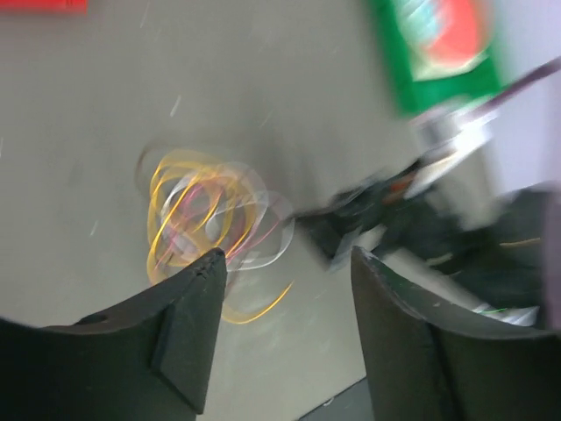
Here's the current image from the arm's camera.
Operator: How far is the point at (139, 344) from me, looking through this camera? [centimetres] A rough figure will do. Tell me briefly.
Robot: Close to 7 centimeters.
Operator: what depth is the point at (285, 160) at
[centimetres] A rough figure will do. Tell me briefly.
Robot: Maybe 46 centimeters.
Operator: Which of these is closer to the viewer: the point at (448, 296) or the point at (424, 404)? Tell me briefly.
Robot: The point at (424, 404), it seems.
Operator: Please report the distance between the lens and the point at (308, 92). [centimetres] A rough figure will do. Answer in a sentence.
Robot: Its depth is about 49 centimeters.
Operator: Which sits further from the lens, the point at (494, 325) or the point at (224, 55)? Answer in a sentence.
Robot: The point at (224, 55) is the more distant one.
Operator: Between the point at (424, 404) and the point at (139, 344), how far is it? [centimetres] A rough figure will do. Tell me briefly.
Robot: Roughly 6 centimeters in a straight line.
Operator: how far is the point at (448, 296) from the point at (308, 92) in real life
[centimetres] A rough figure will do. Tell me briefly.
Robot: Around 41 centimeters, point to point.
